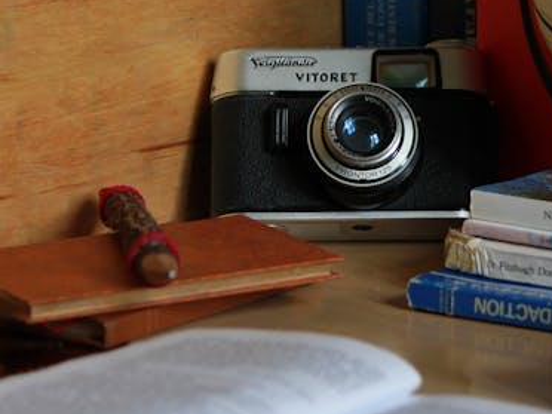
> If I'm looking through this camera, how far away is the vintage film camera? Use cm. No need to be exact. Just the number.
111
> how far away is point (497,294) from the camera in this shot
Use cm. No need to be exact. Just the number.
99
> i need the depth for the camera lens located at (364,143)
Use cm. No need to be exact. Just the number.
111
